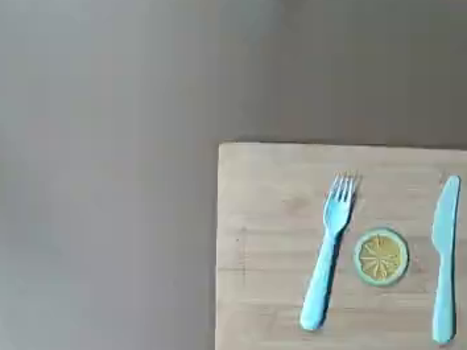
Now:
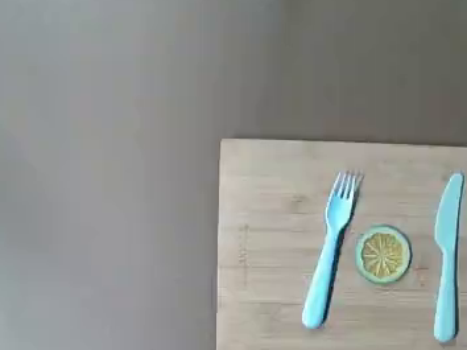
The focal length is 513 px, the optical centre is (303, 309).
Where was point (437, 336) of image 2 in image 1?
[435, 337]
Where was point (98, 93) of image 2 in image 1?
[97, 97]
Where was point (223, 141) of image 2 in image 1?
[221, 145]
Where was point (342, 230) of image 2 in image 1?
[340, 233]
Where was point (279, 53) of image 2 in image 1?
[276, 57]
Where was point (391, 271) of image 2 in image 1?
[388, 273]
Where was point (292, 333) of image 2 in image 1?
[291, 335]
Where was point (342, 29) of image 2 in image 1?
[339, 33]
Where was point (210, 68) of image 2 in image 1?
[208, 72]
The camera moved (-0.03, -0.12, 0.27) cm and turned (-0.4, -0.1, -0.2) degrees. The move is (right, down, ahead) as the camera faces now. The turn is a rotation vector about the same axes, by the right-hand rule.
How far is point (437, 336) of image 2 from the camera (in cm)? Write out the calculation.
In image 1: (435, 337)
Lens distortion: small
Without the rotation = (435, 337) rotated by (0.4, 0.1, 0.2) degrees = (436, 334)
Disparity in y = 334 - 336 = -2 px, too small to triangulate
Depth: about 54.8 cm
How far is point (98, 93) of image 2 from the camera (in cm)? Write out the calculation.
In image 1: (97, 97)
Lens distortion: small
Without the rotation = (97, 97) rotated by (0.4, 0.1, 0.2) degrees = (98, 92)
Disparity in y = 92 - 93 = -1 px, too small to triangulate
Depth: about 53.7 cm
